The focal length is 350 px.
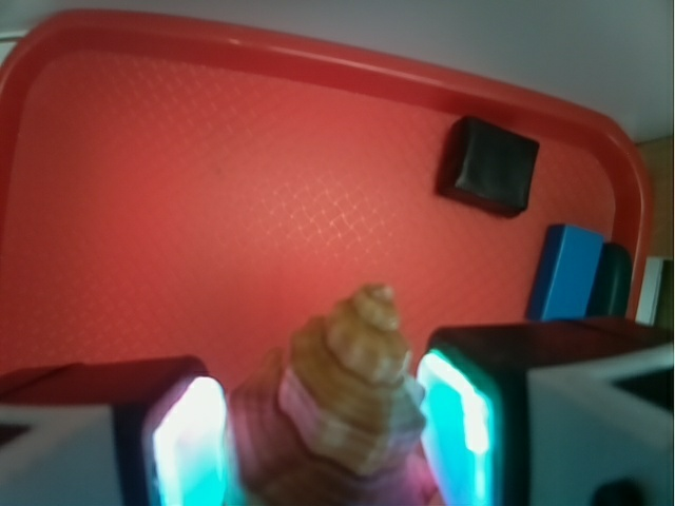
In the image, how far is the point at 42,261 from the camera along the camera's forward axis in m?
0.194

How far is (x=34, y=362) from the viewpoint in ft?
0.643

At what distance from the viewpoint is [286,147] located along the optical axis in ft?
0.662

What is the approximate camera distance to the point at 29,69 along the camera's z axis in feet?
0.612

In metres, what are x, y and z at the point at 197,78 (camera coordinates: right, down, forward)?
(-0.071, -0.104, 0.196)

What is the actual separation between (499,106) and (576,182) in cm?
7.6

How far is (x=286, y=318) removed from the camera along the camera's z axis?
0.677 ft

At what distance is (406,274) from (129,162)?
0.176 m

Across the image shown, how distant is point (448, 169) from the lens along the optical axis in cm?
20.2

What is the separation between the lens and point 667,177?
186mm

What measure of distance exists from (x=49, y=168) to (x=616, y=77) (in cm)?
32.5

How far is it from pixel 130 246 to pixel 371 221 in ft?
0.465

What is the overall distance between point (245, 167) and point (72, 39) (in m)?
0.127

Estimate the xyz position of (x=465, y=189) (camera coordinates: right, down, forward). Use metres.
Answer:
(0.082, -0.039, 0.194)

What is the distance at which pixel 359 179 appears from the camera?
20.6 centimetres

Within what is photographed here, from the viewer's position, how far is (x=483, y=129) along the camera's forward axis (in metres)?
0.192

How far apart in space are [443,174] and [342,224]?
68mm

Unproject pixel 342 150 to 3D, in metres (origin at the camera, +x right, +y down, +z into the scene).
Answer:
(0.013, -0.063, 0.204)
